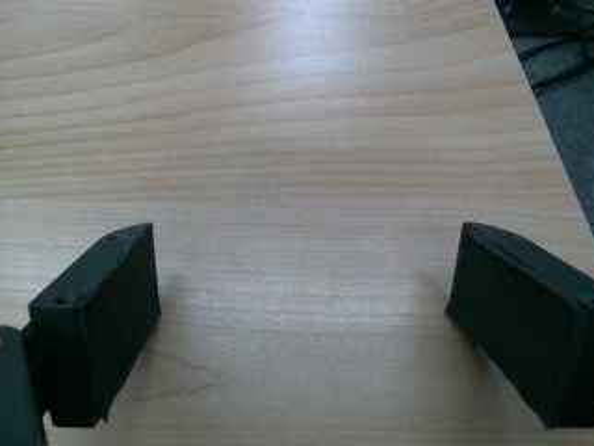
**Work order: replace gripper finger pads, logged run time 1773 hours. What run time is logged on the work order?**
The logged run time is 1773 hours.

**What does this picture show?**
A bare, light wood-look tabletop seen between two black gripper fingers, with some dark cables and grey floor visible past the table's edge at the top right.

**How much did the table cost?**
Can't tell from the photo.

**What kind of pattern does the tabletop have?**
It has a wavy wood grain pattern.

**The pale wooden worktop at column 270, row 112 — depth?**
It's roughly 13.6 centimetres from the lens.

